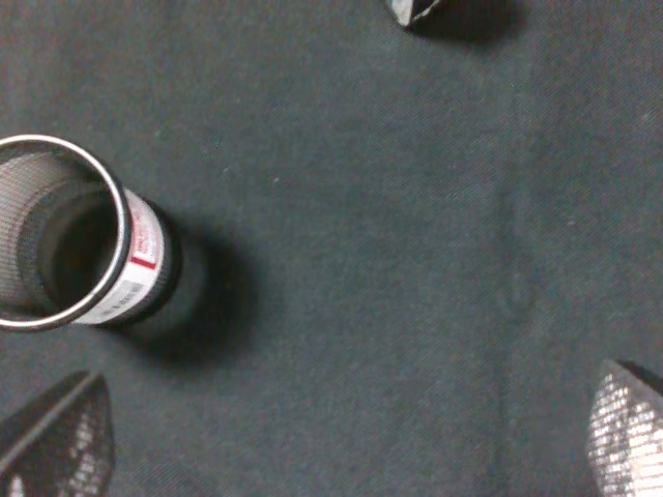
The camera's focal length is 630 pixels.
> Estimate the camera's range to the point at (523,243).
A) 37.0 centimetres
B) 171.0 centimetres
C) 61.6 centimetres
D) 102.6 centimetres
A)
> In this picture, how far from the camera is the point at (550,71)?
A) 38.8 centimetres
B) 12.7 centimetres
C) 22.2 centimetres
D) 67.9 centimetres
A)
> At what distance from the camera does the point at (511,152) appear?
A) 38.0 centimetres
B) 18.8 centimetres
A)
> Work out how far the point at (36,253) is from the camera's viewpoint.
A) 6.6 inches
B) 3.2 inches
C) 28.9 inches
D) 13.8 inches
D)
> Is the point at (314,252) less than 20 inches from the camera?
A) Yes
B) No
A)
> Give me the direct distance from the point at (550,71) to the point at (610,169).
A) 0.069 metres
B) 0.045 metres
A)
